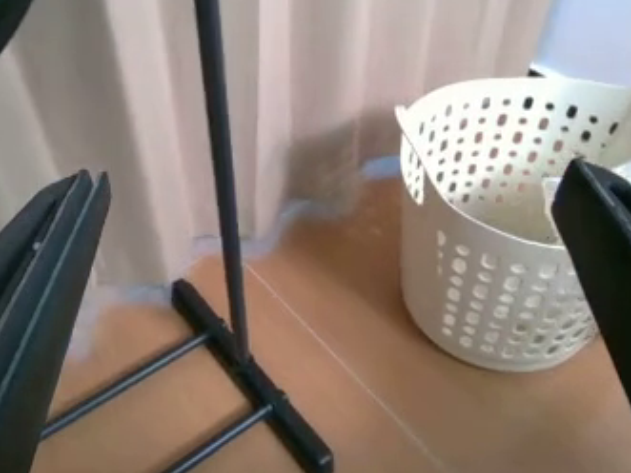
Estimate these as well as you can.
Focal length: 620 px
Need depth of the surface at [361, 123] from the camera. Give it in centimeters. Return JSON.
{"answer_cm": 120.3}

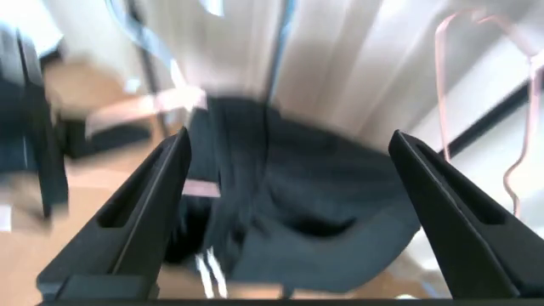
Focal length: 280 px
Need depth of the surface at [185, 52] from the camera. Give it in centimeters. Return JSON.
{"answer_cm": 99.0}

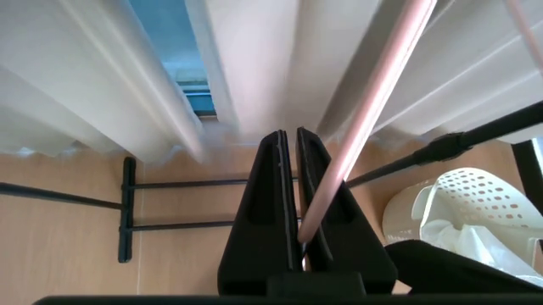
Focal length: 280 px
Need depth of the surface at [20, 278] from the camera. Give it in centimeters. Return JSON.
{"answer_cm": 100.2}

